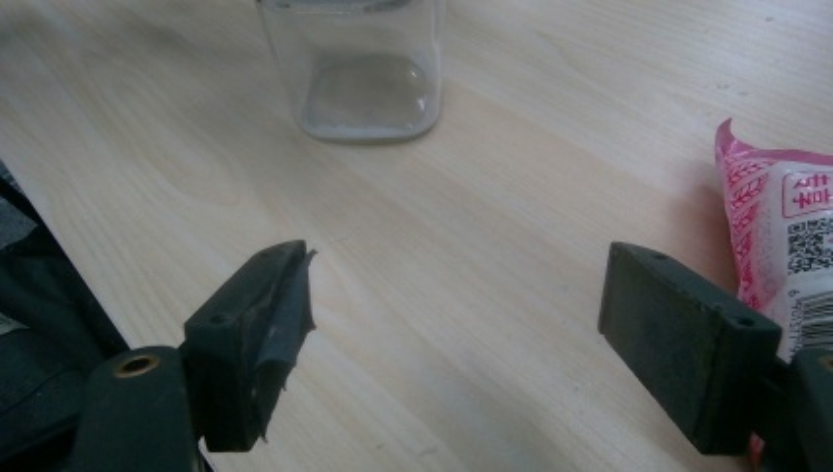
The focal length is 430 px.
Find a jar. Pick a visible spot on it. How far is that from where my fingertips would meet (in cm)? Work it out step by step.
Where the fingertips would meet: pixel (449, 261), depth ≈ 11.2 cm
Jar: pixel (354, 46), depth ≈ 25.6 cm
Forward = object depth − fingertip depth = 25.6 − 11.2 = 14.4 cm
Right of the fingertips ≈ -4.6 cm
Down from the fingertips ≈ -12.0 cm
Distance = √(forward² + right² + down²) = √(14.4² + (-4.6)² + (-12.0)²) = 19.3 cm
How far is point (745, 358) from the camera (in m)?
0.065
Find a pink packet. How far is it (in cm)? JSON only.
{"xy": [777, 181], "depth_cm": 14.8}
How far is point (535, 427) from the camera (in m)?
0.132
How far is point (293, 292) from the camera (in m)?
0.085
